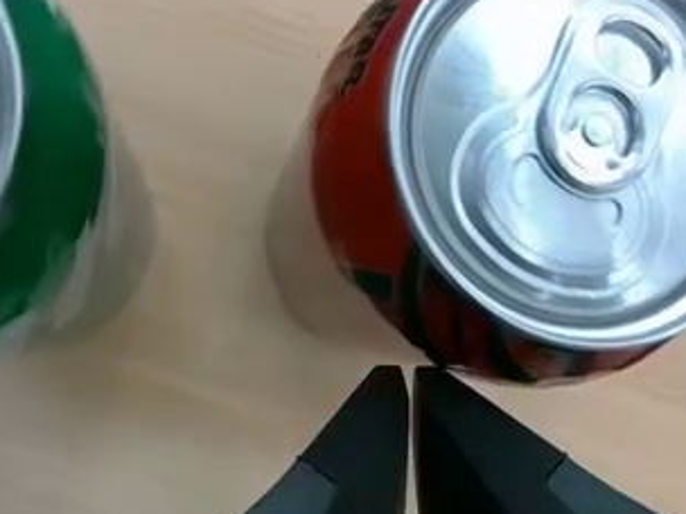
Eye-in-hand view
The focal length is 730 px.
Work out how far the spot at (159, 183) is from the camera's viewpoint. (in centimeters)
20.3 centimeters.

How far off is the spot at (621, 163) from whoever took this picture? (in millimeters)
87 millimeters.

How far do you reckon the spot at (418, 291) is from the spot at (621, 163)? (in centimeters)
2.9 centimeters.

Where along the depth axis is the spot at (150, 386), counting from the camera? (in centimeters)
19.8 centimeters.

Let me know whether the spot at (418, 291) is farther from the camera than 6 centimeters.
Yes.

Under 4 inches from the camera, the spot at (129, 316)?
No.

